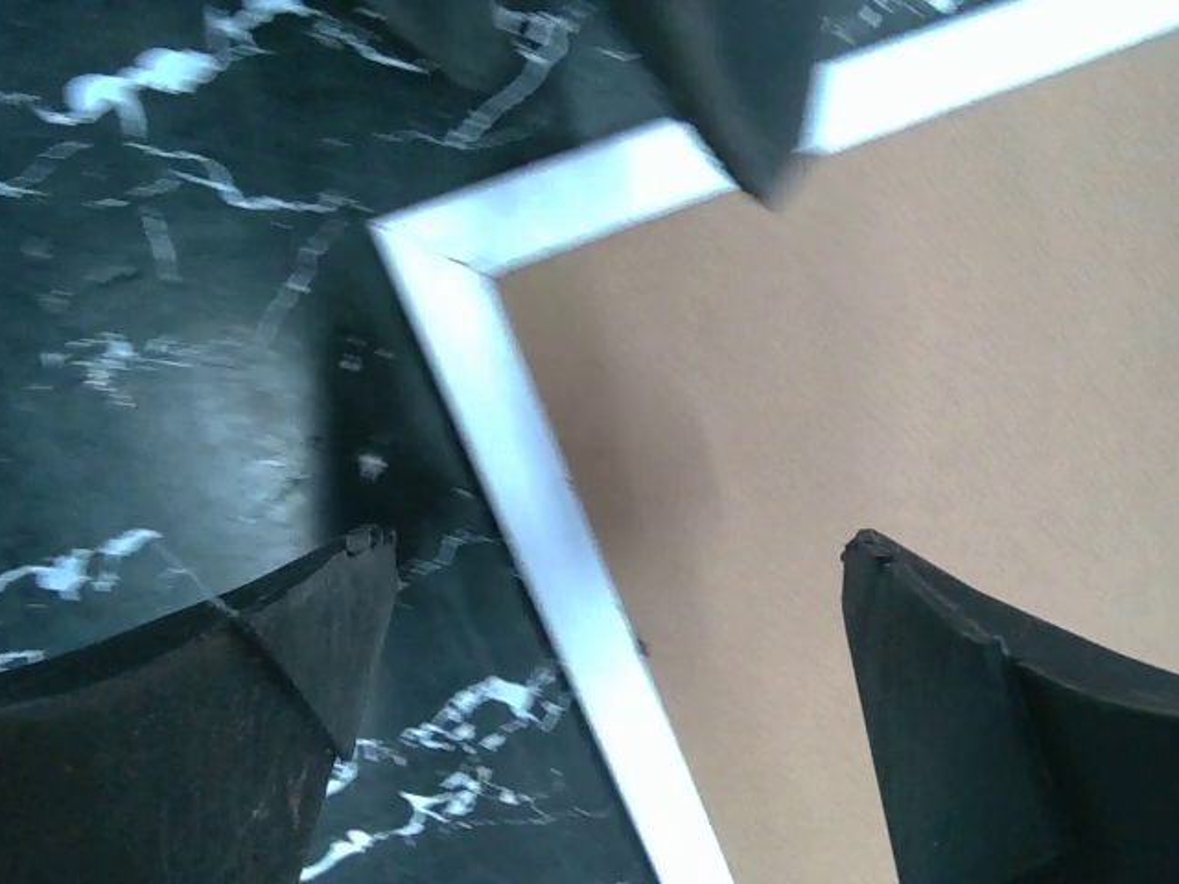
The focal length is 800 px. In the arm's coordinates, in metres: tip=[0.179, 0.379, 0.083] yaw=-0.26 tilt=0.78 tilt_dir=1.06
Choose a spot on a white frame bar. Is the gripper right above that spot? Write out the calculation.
White frame bar: pixel (542, 210)
Spot straight below the gripper: (573, 499)
Gap right in the picture ≈ -0.007 m
Gap up in the picture ≈ 0.068 m
Picture right, in the arm's axes = (cos(yaw), sin(yaw)) = (cos(-0.26), sin(-0.26)) = (0.966, -0.257)
Picture up, in the arm's axes = (-sin(yaw), cos(yaw)) = (0.257, 0.966)
Move = gap right * picture right + gap up * picture up = -0.007 * (0.966, -0.257) + 0.068 * (0.257, 0.966) = (0.011, 0.067) m
Goal = tip + move = (0.179, 0.379) + (0.011, 0.067) = (0.190, 0.446) m
Length of the move = sqrt(0.011^2 + 0.067^2) = 0.068 m
Lined up (within 0.02 m)? 0.068 >= 0.02, so no
